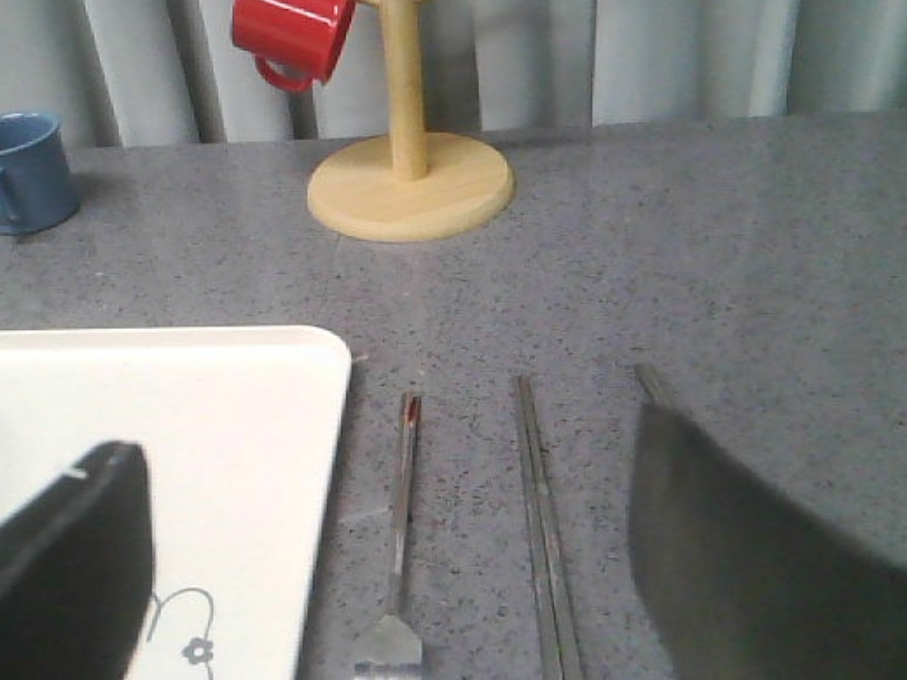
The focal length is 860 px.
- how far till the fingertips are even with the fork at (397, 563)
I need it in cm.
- 18.9cm
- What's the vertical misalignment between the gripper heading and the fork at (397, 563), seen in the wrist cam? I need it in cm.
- down: 16.8cm
